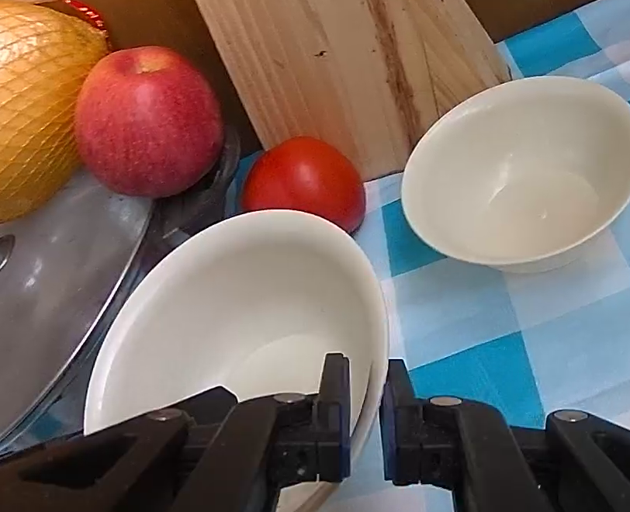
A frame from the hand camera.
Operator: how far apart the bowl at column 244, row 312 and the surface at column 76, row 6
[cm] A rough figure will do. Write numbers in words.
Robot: twenty-six centimetres
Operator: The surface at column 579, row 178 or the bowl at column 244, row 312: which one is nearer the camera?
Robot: the bowl at column 244, row 312
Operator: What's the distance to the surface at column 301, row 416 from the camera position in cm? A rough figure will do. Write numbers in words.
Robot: ten centimetres
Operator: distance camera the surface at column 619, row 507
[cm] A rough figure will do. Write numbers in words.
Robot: six centimetres
